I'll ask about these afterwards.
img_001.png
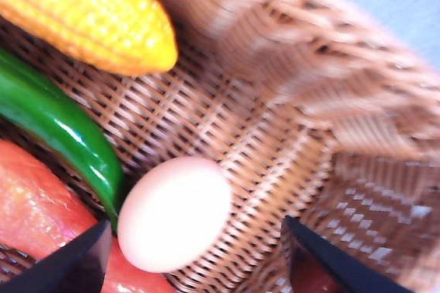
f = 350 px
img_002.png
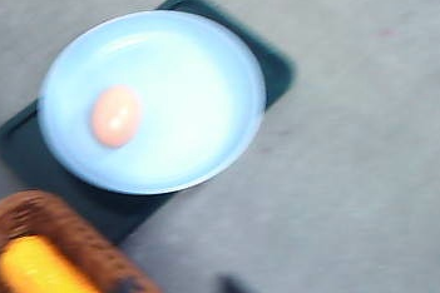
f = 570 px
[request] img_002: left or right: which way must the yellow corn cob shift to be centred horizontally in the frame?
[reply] Right
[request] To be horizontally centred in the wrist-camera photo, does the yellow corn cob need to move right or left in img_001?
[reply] Right
